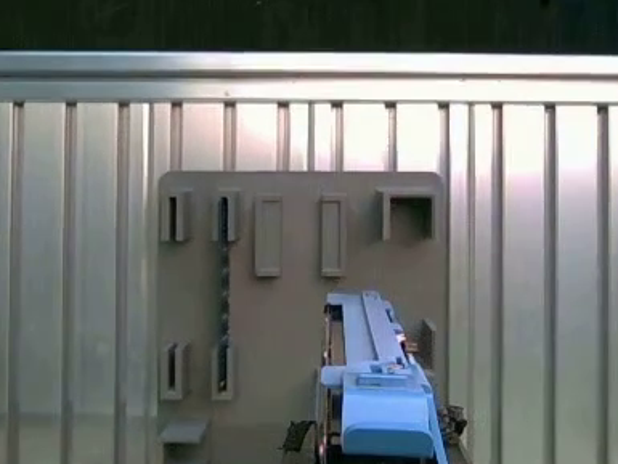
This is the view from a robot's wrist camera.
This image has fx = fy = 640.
**How distant is the surface at (506, 419) from the grey fixture plate at pixel (300, 272)? In cm, please.**
19 centimeters.

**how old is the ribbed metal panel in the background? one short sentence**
The photo can't tell me how old the panel is.

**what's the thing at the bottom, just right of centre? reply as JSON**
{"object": "light blue mechanical device with a long narrow arm"}

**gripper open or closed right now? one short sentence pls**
I can't tell from this view, since no clear pair of fingers or jaws is visible.

**Judging from the image, how far is the surface at (18, 36) from the surface at (533, 416)? In cm, please.**
122 centimeters.

**What's the z-distance of the surface at (378, 182) from the camera? In cm, please.**
46 centimeters.

